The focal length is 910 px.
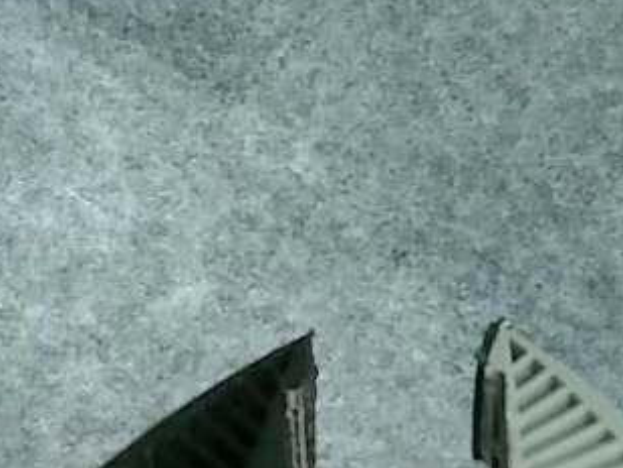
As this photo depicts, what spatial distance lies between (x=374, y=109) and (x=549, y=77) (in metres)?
0.029

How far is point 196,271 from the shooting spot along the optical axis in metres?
0.159

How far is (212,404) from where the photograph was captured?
4.59 inches

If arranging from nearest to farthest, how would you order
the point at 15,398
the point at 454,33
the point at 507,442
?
the point at 507,442
the point at 454,33
the point at 15,398

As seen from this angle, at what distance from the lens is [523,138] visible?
0.150 meters

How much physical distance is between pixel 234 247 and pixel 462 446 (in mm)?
56

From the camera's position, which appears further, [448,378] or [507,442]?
[448,378]

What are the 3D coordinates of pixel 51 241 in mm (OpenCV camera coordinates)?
(-45, 1, 158)

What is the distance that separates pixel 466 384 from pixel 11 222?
0.084 m

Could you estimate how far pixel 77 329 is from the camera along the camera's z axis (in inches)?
6.40

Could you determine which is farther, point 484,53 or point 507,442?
point 484,53

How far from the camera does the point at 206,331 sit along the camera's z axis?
0.531ft

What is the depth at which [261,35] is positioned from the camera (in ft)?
0.481

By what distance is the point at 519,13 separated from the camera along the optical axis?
5.69 inches

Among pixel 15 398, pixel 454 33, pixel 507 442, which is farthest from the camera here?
pixel 15 398

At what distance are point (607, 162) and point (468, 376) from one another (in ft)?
0.147

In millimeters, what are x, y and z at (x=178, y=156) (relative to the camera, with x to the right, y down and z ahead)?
(-22, -13, 153)

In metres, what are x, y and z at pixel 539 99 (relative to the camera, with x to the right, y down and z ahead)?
(0.037, -0.022, 0.148)

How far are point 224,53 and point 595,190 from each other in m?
0.066

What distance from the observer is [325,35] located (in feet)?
0.480

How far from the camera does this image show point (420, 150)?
0.496ft
